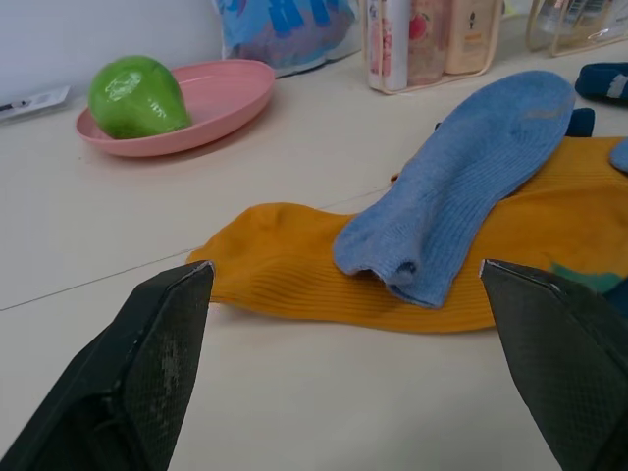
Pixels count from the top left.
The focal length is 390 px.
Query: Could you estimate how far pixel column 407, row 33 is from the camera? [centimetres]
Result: 34.8 cm from the camera.
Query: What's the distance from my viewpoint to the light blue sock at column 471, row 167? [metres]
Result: Close to 0.235 m.
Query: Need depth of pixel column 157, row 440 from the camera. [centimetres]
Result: That's 6.6 cm.
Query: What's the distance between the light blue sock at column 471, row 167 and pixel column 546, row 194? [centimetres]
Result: Close to 5.4 cm.
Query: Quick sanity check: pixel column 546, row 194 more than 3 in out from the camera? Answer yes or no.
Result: Yes
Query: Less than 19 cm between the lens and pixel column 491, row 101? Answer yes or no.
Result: No
